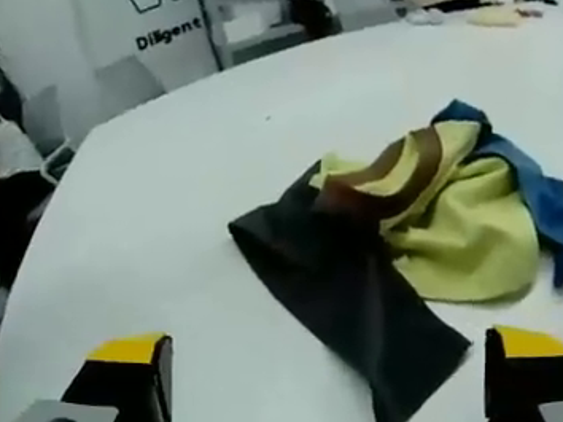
Give an estimate of the distance between point 315,24 and point 274,153. (Unit: cm)
=> Approx. 191.0 cm
Range to point 315,24? (Unit: cm)
=> Approx. 197.3 cm
Compared with point 274,153, is point 282,183 farther from the camera? Write 1 for yes and 0 for no.
=> 0
Find the distance between point 559,231 and the camera. (Unit: cm)
=> Approx. 19.3 cm
